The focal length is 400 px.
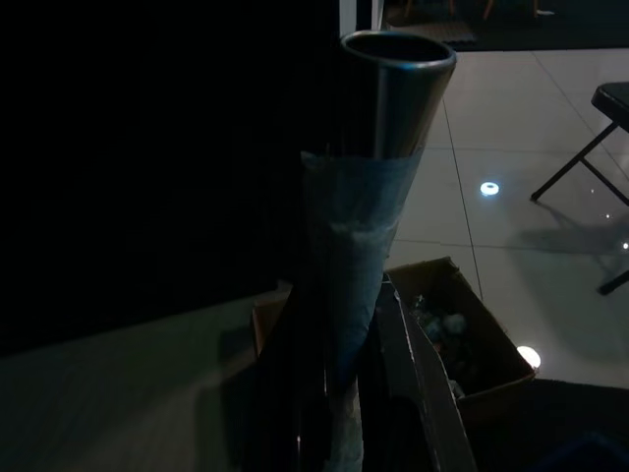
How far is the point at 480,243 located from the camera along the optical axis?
3.693 ft

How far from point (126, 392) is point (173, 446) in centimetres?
16.9

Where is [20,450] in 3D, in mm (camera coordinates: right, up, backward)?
(-608, -437, -810)

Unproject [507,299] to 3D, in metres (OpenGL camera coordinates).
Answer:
(0.471, -0.152, -0.972)

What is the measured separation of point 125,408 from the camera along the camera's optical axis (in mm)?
842

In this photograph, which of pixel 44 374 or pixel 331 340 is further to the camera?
pixel 44 374

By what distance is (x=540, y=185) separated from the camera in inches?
51.23

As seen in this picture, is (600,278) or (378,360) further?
(600,278)

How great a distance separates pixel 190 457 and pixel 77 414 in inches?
10.94

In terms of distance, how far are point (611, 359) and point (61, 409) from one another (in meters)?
1.193

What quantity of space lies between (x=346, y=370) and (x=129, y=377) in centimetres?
95.9

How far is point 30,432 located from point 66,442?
0.282 feet

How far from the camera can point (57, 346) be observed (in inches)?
37.47

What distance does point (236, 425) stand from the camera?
2.647ft

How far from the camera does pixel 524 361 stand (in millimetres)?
667

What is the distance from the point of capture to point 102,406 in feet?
2.782

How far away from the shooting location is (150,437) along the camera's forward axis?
804 mm

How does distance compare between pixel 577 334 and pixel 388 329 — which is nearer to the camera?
pixel 388 329

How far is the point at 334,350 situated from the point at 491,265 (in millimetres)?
1089

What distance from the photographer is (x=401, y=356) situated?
70 mm

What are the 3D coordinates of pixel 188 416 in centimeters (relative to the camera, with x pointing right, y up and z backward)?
(-26.7, -37.3, -82.4)
